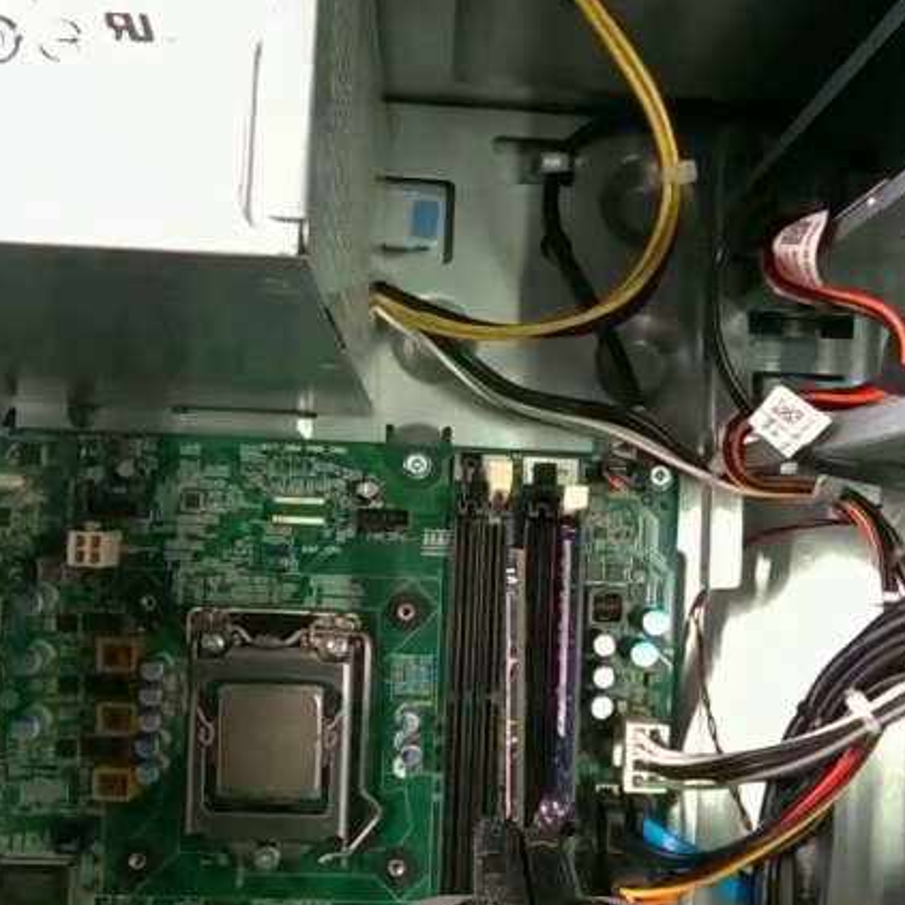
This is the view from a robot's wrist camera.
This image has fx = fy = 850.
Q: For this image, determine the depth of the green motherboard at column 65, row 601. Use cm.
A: 24.6 centimetres
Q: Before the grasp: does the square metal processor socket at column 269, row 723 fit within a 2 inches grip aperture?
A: yes
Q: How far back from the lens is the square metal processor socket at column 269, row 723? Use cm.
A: 24.2 centimetres
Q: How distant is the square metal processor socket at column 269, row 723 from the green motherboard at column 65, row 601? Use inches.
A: 2.7 inches
